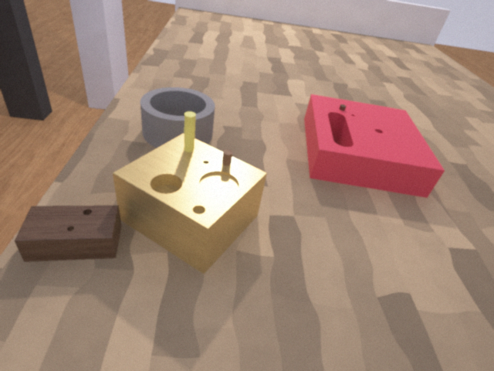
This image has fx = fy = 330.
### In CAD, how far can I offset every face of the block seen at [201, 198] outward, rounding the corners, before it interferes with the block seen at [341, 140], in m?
0.109 meters

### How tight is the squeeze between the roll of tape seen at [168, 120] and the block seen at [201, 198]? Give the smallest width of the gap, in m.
0.051 meters

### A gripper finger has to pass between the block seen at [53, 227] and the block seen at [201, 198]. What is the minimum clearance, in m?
0.004 meters

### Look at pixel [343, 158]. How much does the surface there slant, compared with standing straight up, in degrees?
1 degree

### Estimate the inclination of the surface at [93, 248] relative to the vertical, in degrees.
0 degrees

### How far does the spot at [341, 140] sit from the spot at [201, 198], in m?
0.285 meters

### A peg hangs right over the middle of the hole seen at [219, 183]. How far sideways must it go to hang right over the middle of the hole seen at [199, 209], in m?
0.041 meters

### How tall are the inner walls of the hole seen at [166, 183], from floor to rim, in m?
0.013 meters

